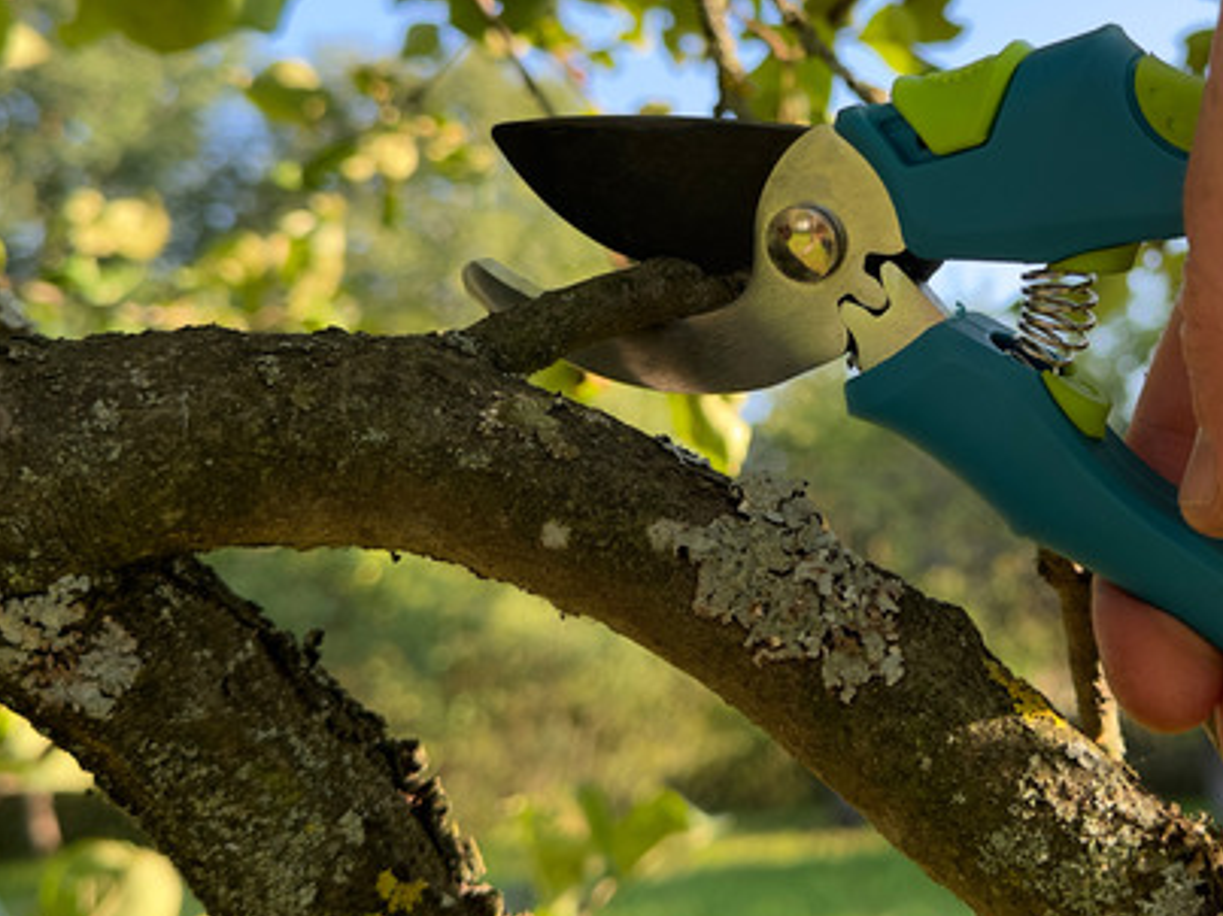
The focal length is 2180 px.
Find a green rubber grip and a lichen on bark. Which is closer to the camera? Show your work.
Green rubber grip: pixel (1139, 134), depth ~ 33.4 cm
Lichen on bark: pixel (793, 586), depth ~ 28.2 cm
Comparison: 28.2 < 33.4
Answer: lichen on bark
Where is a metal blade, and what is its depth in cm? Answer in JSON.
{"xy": [772, 292], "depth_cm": 35.2}
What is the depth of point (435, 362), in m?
0.292
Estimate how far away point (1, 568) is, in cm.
27.7
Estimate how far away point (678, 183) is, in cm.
35.6
